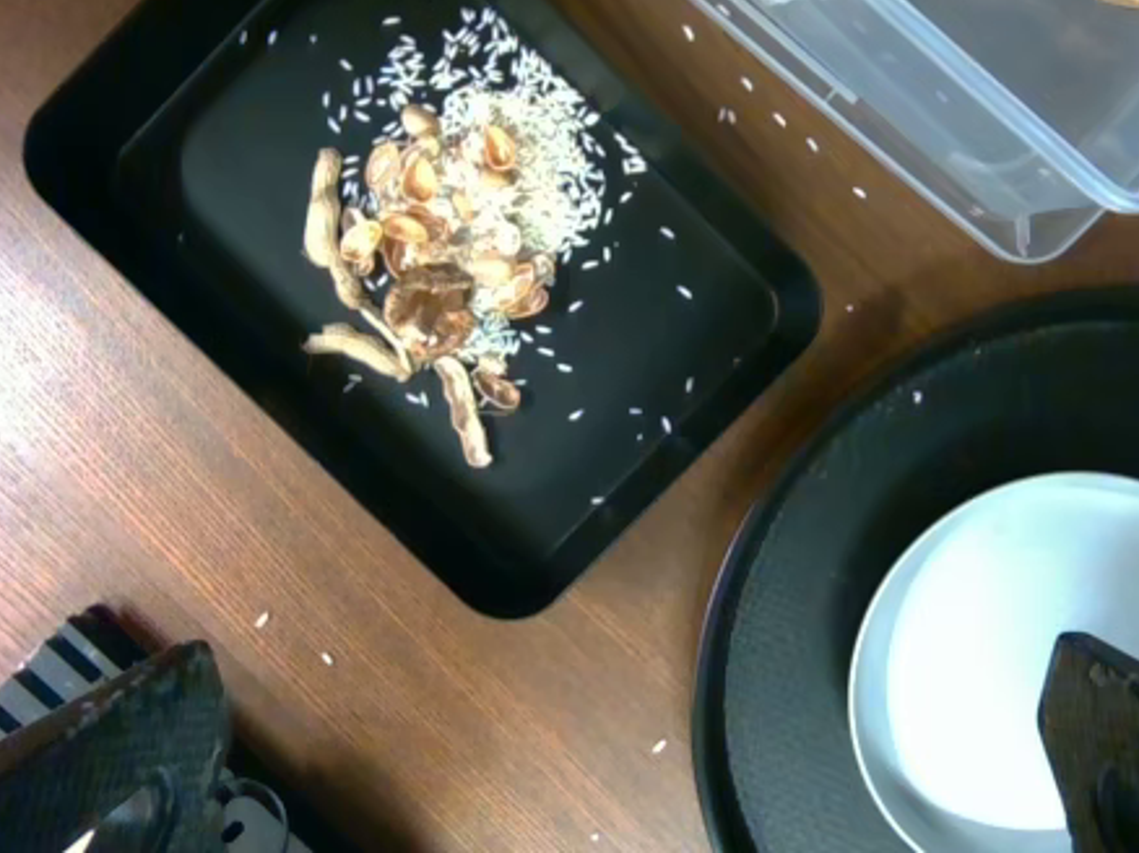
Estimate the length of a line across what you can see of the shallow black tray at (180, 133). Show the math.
True size ≈ 20.0 cm
Opposite edges: (256, 397), (592, 53)
Size in the image = √((592 − 256)² + (397 − 53)²) = 481 px
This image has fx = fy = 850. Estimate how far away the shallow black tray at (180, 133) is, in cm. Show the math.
Distance = focal length × true size / size in the image = 850 × 20.0 / 481 = 35.3 cm
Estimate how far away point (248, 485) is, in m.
0.364
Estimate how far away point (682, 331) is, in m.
0.364
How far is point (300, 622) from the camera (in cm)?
36.8
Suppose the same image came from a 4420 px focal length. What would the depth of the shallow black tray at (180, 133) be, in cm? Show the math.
Distance = focal length × true size / size in the image = 4420 × 20.0 / 481 = 183.8 cm
